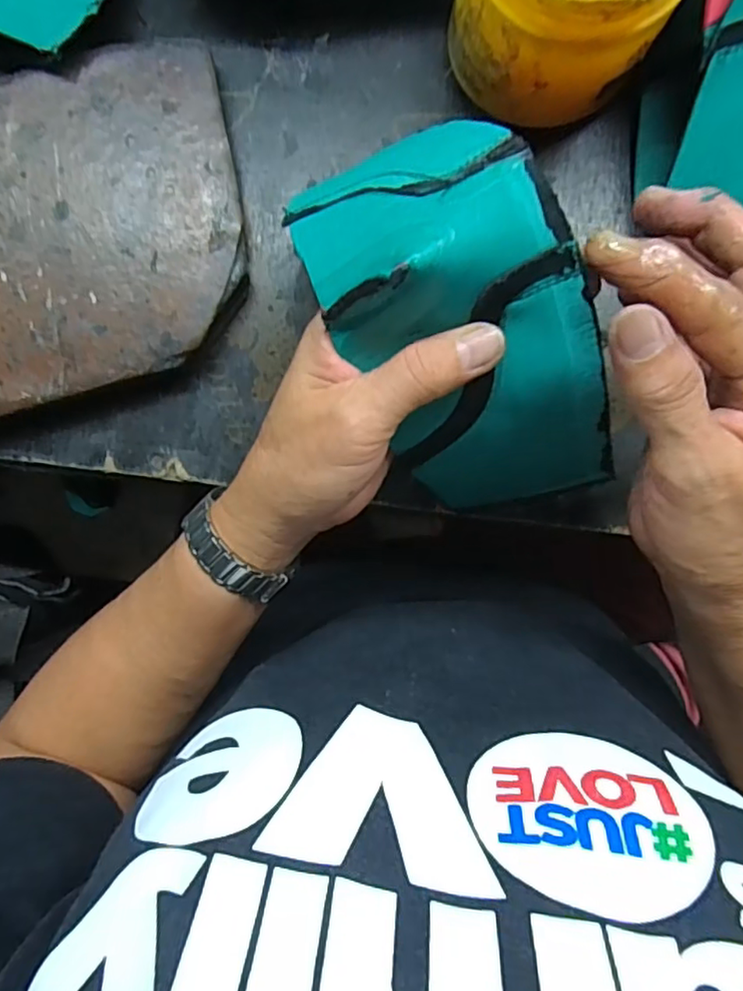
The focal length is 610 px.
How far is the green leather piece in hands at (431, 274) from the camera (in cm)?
24.1
